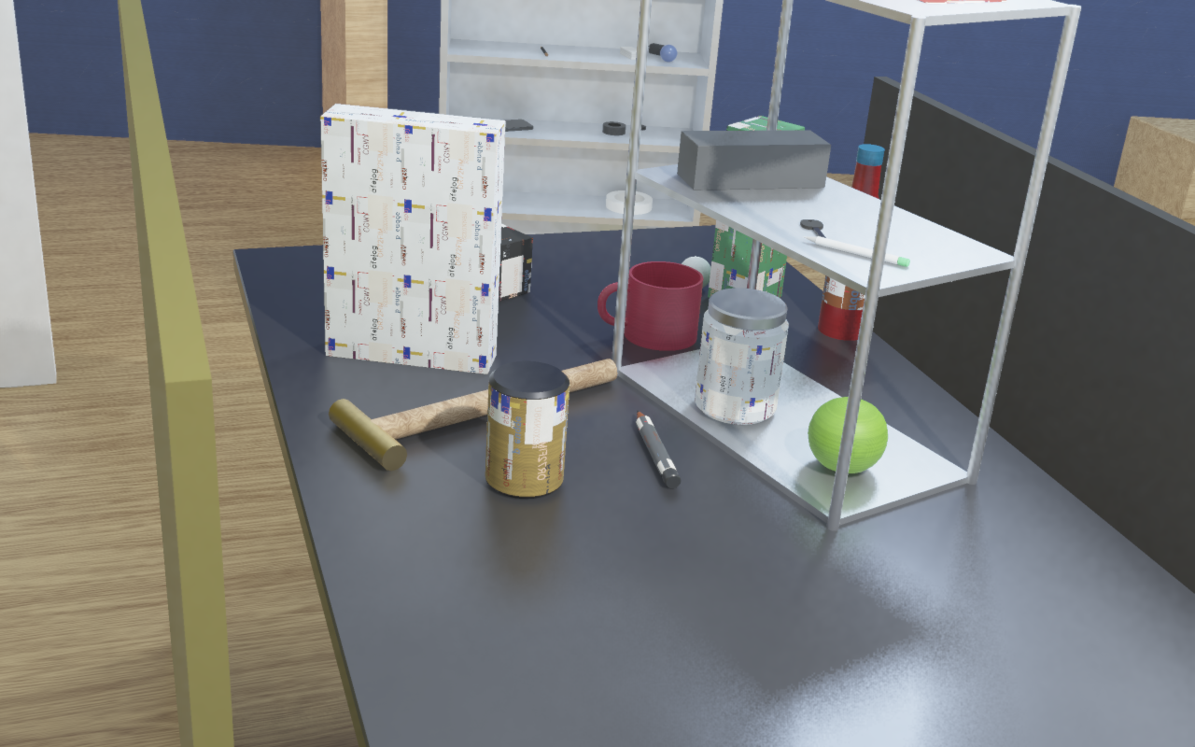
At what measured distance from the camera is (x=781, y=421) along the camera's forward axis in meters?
1.411

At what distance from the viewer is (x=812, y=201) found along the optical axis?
1.350m

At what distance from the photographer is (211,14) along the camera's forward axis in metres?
4.102

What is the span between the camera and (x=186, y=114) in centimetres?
423.0

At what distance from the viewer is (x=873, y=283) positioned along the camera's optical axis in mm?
1131

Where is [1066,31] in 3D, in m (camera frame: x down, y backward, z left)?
(-0.290, -1.142, -0.397)

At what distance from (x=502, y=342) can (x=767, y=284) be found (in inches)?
14.33

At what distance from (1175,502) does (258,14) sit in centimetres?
335.8

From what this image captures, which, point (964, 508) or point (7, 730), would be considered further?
point (7, 730)

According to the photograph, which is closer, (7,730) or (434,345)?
(434,345)

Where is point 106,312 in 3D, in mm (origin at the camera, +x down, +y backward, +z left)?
(-138, -3052, 1109)

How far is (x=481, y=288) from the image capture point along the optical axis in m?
1.437

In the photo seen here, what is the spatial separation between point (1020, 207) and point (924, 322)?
27.1 cm

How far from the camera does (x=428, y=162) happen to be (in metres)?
1.385

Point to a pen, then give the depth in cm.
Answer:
(857,249), 121.3 cm

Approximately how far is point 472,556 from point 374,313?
1.321ft

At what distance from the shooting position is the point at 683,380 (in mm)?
1484

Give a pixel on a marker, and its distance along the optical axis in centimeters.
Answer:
[657, 451], 131.9 centimeters
